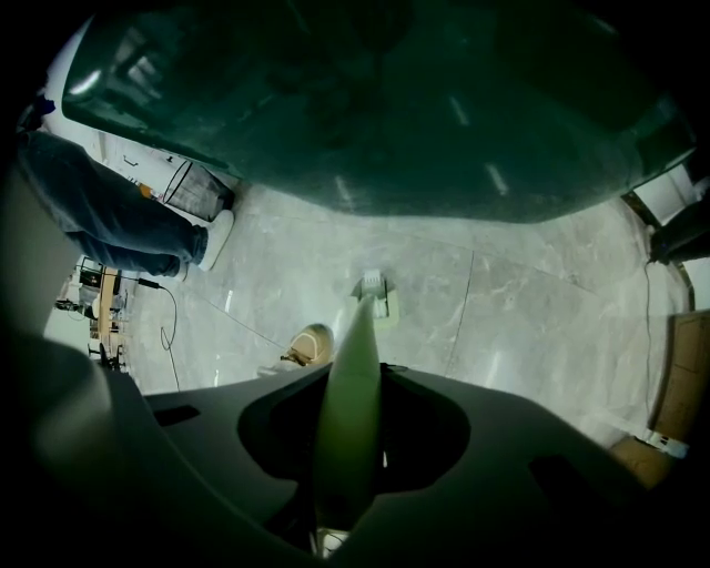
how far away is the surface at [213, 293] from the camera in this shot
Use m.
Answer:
about 0.575 m
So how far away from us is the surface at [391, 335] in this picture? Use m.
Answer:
about 0.390 m
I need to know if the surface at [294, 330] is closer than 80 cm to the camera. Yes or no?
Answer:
yes
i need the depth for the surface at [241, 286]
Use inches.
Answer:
about 21.0 in
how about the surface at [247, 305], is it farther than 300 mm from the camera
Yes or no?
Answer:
yes
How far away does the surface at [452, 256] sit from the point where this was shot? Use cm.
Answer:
about 38.1 cm
